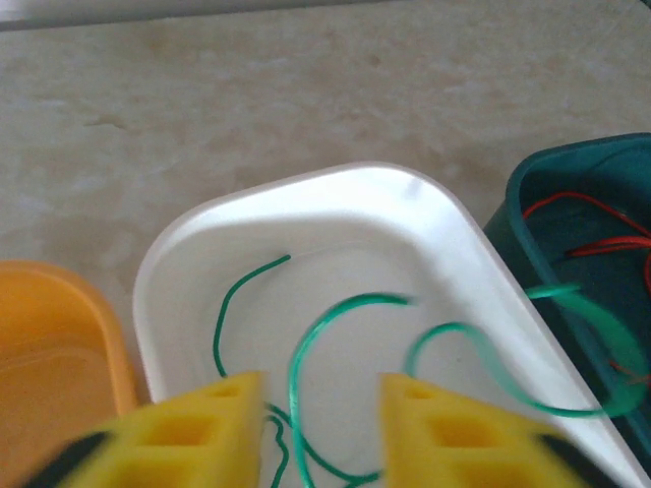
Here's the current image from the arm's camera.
**Question:** Would the part of the teal tray near (608, 170) be in the half of this photo touching the neighbouring image if the neighbour went on the left?
Options: yes | no
**Answer:** no

**Question:** Would cropping away the left half of this picture keep the part of the teal tray near (608, 170) in view?
Options: no | yes
**Answer:** yes

